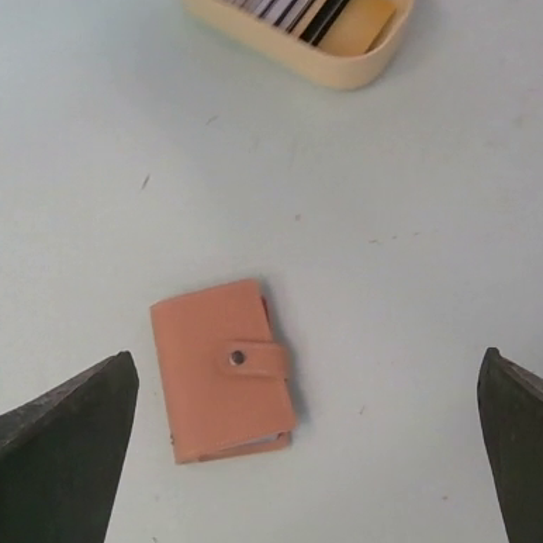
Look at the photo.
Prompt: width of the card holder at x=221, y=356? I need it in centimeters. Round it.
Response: approximately 8 centimetres

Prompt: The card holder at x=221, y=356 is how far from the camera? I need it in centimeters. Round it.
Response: approximately 39 centimetres

